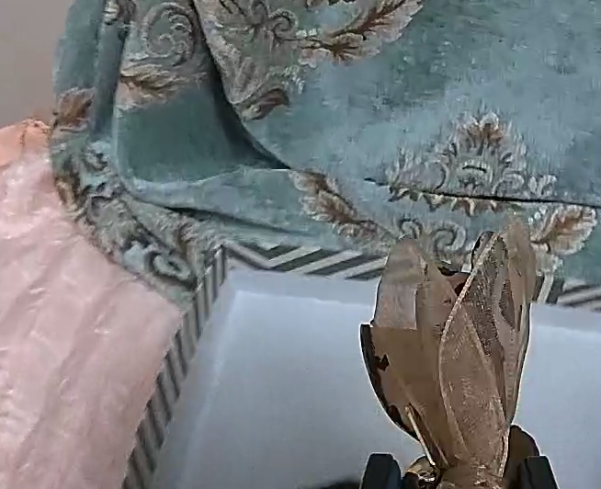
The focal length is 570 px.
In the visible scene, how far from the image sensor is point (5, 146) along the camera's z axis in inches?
17.40

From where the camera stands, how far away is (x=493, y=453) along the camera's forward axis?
10.2 cm

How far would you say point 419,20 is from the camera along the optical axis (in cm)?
32.3

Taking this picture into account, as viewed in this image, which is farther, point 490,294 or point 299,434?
point 299,434

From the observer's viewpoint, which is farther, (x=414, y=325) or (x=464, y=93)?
(x=464, y=93)

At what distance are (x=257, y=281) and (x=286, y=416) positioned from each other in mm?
81

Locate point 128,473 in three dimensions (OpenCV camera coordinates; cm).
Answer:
(-7.3, 8.6, 20.6)

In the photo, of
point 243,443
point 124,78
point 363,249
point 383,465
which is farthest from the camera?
point 124,78

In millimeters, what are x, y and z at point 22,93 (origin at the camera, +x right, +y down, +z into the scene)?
(-260, -143, 463)

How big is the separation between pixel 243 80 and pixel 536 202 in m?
0.201

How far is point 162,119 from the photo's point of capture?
0.353m

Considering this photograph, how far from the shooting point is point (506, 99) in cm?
33.3

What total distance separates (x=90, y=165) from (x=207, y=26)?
11.8 centimetres

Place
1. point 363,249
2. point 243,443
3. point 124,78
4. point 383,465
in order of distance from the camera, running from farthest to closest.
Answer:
point 124,78, point 363,249, point 243,443, point 383,465

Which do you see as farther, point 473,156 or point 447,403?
point 473,156

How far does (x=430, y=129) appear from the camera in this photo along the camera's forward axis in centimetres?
35.4

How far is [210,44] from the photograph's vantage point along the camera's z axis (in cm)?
32.9

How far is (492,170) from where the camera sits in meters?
0.340

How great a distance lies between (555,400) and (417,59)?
8.63 inches

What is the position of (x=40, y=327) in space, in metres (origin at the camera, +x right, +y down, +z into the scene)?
(-0.158, 0.042, 0.313)

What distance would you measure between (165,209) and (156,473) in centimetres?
17.8

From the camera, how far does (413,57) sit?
337mm

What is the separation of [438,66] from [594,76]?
0.098 metres
